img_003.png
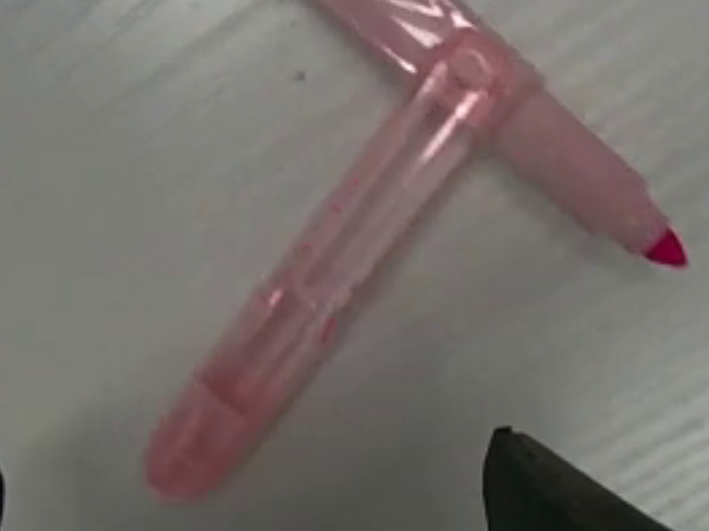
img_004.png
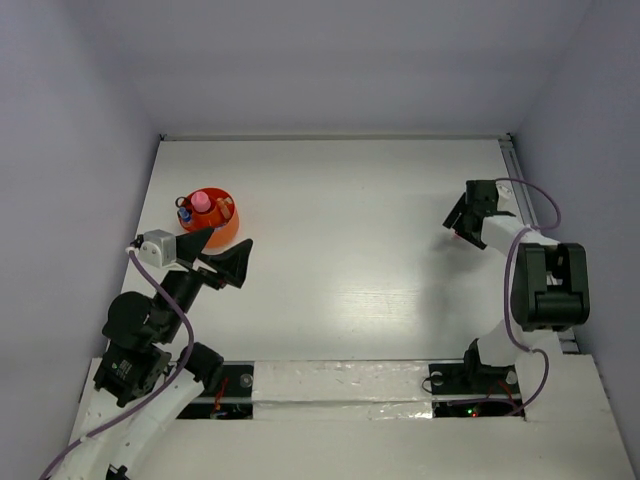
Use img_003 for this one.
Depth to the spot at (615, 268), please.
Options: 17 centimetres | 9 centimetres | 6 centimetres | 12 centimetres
17 centimetres

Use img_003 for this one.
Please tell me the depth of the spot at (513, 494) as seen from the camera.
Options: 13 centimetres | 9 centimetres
13 centimetres

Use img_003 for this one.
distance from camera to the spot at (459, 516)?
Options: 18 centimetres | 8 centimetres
18 centimetres

